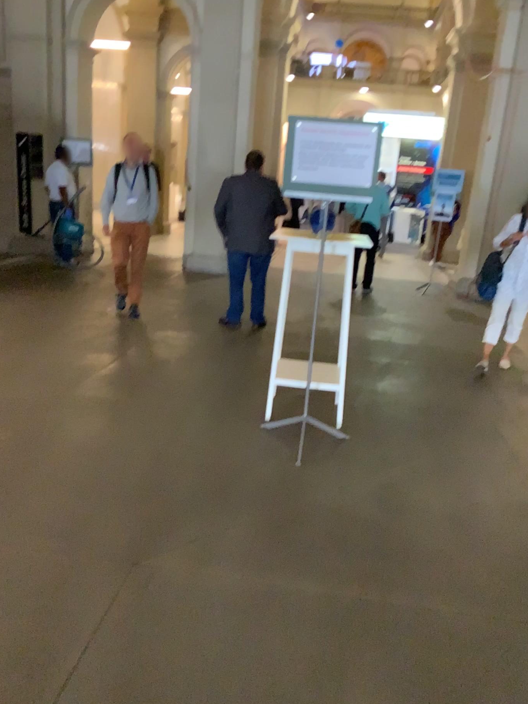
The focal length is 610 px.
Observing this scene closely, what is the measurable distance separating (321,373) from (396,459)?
2.83 feet

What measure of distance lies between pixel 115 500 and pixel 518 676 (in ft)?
5.83

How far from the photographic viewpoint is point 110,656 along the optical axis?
76.4 inches

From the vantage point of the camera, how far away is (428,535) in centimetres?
276

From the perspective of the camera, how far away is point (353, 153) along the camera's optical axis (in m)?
3.19

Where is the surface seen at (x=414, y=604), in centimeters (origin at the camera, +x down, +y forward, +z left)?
(95, 229, -56)

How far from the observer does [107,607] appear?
2.16 m

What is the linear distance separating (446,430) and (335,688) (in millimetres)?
2367

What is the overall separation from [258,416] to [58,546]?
68.6 inches

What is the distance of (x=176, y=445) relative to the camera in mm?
3457

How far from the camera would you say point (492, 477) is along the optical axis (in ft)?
11.1

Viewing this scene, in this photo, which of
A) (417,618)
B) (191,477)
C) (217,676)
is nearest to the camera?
(217,676)

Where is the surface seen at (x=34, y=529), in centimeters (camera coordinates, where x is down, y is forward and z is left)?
(74, 256, 95)

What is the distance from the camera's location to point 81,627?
2.05m

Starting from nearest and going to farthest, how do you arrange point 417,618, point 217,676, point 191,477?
point 217,676 → point 417,618 → point 191,477

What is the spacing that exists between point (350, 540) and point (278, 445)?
38.8 inches

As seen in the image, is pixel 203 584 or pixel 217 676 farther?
pixel 203 584

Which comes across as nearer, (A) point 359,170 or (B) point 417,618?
(B) point 417,618

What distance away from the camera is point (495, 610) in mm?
2295

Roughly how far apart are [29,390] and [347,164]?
248 cm

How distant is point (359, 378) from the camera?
16.0ft

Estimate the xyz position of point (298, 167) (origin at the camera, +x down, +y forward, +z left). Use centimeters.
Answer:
(-98, 324, -18)
